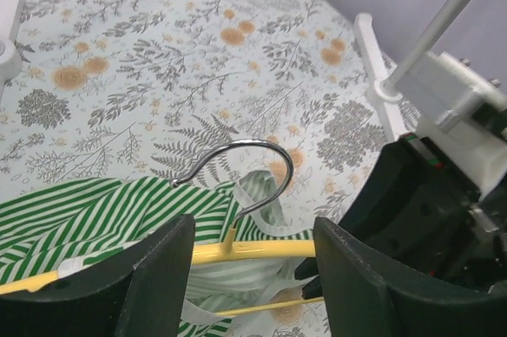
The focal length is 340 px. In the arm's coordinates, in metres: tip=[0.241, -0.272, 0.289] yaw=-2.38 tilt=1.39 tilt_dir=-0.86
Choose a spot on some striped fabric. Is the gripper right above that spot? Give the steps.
Striped fabric: pixel (92, 217)
Where the gripper would land: (229, 254)
Offset right in the picture ~ -0.109 m
Offset up in the picture ~ 0.077 m
Picture right, in the arm's axes = (cos(yaw), sin(yaw)) = (cos(-2.38), sin(-2.38)) = (-0.724, -0.690)
Picture up, in the arm's axes = (-sin(yaw), cos(yaw)) = (0.690, -0.724)
Move = offset right * picture right + offset up * picture up = -0.109 * (-0.724, -0.690) + 0.077 * (0.690, -0.724) = (0.132, 0.019) m
Goal = tip + move = (0.241, -0.272) + (0.132, 0.019) = (0.373, -0.253) m
Distance to move = sqrt(0.132**2 + 0.019**2) = 0.133 m
Lined up (within 0.02 m)? 0.133 >= 0.02, so no
